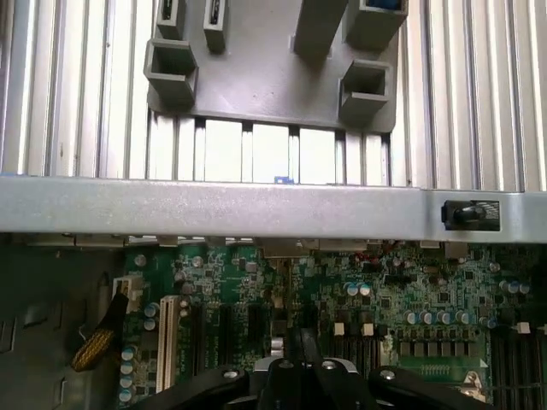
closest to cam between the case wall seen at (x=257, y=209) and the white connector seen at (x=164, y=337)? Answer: the case wall
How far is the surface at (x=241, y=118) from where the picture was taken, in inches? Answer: 11.0in
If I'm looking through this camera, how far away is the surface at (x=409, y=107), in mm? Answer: 296mm
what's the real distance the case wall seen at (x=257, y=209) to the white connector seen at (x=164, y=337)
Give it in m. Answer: 0.172m
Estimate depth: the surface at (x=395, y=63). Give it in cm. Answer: 29.3cm
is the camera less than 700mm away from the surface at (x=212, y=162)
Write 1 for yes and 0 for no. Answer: 1
